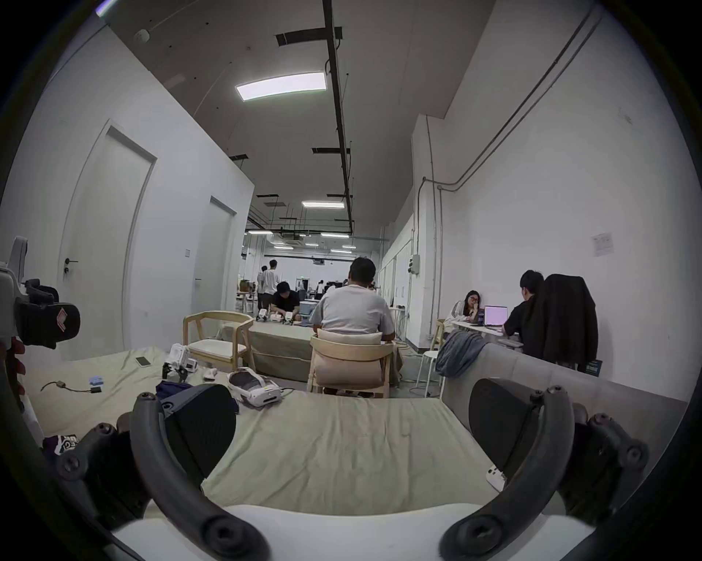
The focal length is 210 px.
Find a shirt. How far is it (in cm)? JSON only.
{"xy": [352, 310], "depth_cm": 130.9}
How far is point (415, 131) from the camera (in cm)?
427.9
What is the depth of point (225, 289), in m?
3.33
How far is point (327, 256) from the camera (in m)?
7.79
